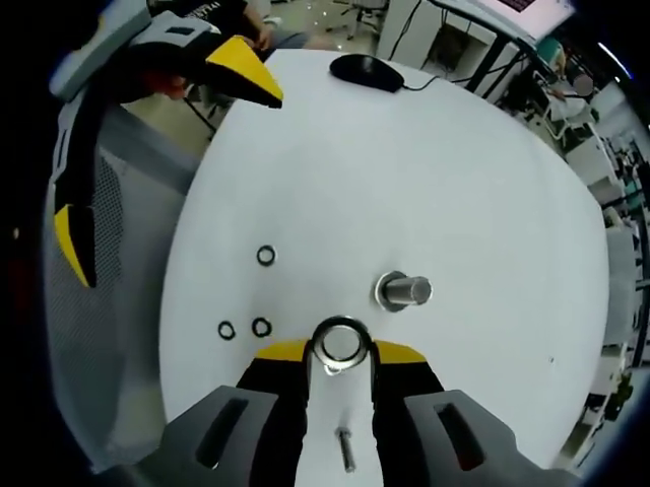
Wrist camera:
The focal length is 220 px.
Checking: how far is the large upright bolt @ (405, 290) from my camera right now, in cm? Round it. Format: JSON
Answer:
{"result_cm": 14}
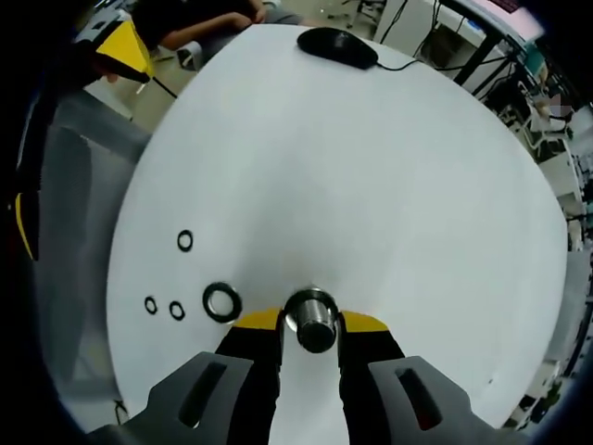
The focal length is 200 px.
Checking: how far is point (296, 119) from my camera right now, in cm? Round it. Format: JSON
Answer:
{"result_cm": 17}
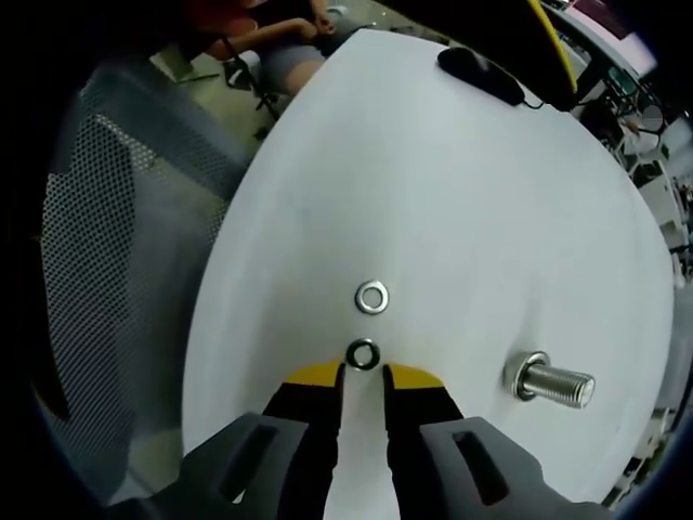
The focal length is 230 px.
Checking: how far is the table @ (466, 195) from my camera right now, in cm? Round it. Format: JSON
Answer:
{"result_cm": 14}
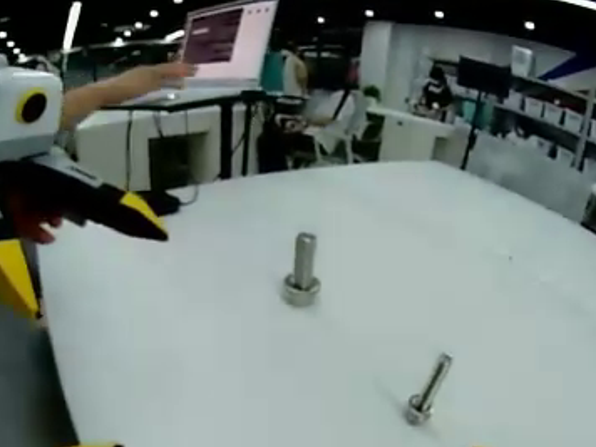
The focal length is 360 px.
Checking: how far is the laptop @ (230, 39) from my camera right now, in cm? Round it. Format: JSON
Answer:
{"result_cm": 82}
